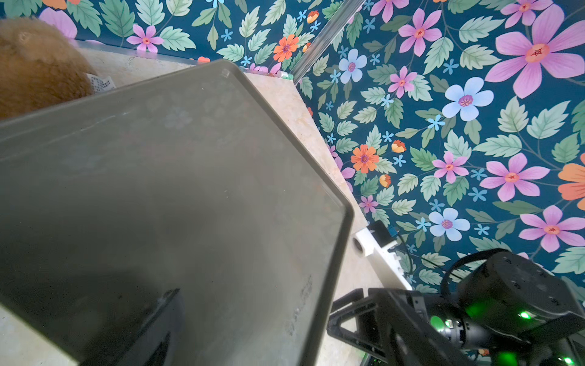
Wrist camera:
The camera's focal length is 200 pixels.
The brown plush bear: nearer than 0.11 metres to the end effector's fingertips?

no

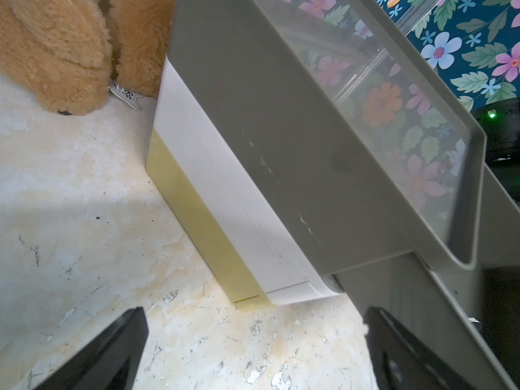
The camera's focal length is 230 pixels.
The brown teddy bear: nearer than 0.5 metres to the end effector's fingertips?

yes

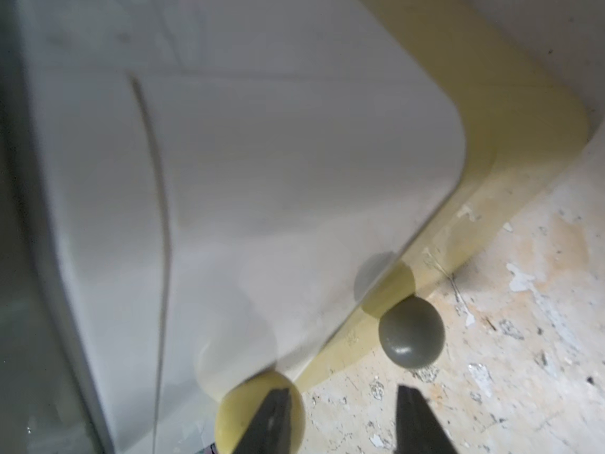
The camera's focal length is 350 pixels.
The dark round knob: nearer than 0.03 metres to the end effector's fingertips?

no

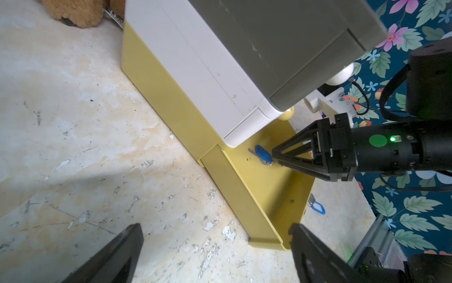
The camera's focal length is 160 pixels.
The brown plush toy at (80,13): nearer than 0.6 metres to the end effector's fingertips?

yes

